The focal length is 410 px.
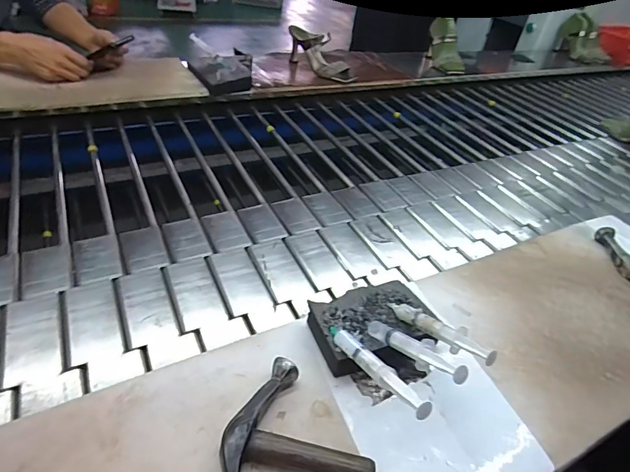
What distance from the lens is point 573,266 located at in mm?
626

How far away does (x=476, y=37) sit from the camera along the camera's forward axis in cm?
210.7

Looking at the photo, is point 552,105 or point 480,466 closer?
point 480,466

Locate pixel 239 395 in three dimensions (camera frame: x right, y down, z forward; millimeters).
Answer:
(-74, 157, 403)

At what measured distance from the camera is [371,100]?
120.2cm

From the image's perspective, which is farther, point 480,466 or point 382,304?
point 382,304

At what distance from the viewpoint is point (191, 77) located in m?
1.027

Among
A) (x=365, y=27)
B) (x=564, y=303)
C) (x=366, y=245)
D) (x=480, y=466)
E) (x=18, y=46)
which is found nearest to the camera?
(x=480, y=466)

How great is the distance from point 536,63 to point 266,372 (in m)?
2.005

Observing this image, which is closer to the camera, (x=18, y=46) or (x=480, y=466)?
(x=480, y=466)

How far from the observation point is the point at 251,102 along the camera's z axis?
1066 millimetres

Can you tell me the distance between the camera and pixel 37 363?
0.460 m

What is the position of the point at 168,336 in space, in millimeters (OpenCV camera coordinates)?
(-181, 124, 507)

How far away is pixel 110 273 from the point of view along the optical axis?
1.882 ft

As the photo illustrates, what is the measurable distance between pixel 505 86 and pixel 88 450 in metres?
1.594

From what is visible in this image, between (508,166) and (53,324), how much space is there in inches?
37.69

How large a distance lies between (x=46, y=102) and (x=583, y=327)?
42.31 inches

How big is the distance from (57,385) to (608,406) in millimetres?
602

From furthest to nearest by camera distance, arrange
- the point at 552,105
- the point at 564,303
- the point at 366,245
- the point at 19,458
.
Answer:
the point at 552,105 > the point at 366,245 > the point at 564,303 > the point at 19,458

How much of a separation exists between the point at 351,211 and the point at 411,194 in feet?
0.484

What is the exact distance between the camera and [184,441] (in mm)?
365

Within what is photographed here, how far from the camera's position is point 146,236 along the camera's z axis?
0.638m

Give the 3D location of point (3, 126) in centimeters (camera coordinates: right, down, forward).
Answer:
(-64.0, -22.6, 84.1)
